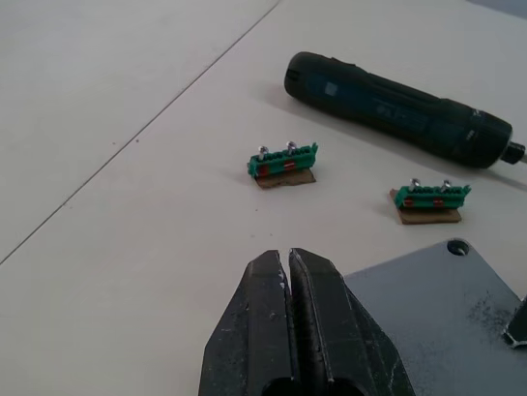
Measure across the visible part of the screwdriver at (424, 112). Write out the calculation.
True size: about 3.5 cm
Edges: (413, 144), (431, 95)
Size in pixels = sqrt((431 - 413)^2 + (144 - 95)^2) = 52 px
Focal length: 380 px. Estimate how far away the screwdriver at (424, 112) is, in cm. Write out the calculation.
Distance from the camera = focal length * true size / size in pixels = 380 * 3.5 / 52 = 25.6 cm
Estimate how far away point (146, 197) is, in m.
0.229
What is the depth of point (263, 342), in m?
0.063
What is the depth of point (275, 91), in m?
0.314
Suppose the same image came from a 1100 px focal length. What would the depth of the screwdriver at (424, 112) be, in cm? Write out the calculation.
Distance from the camera = focal length * true size / size in pixels = 1100 * 3.5 / 52 = 74.0 cm
